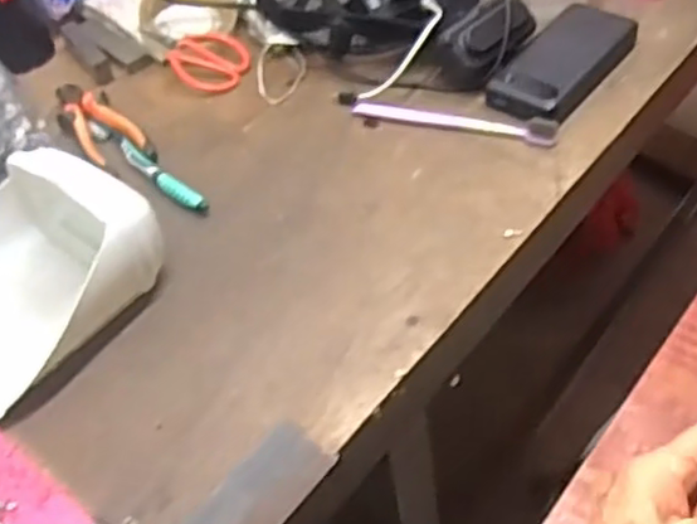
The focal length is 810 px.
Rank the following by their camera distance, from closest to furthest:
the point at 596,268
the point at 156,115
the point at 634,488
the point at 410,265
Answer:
the point at 634,488 < the point at 410,265 < the point at 156,115 < the point at 596,268

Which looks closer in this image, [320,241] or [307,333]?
[307,333]

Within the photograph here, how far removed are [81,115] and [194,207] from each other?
18.0 cm

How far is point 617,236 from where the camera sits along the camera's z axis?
1453 millimetres

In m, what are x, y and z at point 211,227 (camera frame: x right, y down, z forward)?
(-0.113, -0.029, 0.672)

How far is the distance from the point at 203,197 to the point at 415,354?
0.239 m

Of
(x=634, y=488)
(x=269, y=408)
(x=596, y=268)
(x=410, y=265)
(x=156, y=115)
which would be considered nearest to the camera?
(x=634, y=488)

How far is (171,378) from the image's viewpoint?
22.76 inches

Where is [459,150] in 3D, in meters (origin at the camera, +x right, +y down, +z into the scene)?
(0.095, -0.095, 0.692)

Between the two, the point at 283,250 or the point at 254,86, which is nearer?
the point at 283,250

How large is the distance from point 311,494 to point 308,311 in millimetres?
137

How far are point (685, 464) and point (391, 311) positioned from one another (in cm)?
24.8

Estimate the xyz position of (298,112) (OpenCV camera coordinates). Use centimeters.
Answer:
(-4.6, -13.9, 75.4)

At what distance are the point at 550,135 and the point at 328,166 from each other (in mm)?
189

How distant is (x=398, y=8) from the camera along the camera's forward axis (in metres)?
0.801

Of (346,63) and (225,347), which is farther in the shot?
(346,63)

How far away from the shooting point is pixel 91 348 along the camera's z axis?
0.588 m

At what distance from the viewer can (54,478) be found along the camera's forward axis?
52.9cm

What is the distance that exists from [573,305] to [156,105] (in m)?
0.925

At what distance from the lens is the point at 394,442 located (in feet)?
1.966

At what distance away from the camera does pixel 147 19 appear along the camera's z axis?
32.43 inches

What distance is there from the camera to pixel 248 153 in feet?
2.381

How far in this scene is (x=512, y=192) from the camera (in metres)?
0.653
